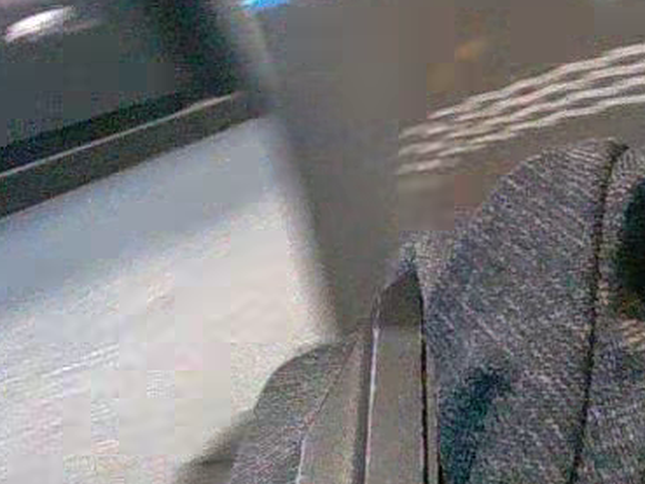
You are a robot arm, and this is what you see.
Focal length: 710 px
Tell me the distance from the viewpoint to pixel 644,371. (Unit: millimetres) Answer in a sentence.
The distance from the camera to pixel 644,371 comes out to 64 millimeters.
Range to pixel 23,297, in millimetres? Answer in a sentence.
Looking through the camera, pixel 23,297 is about 474 millimeters away.
Locate a dark garment and estimate the distance from the camera (millimetres).
626,310, 67 millimeters
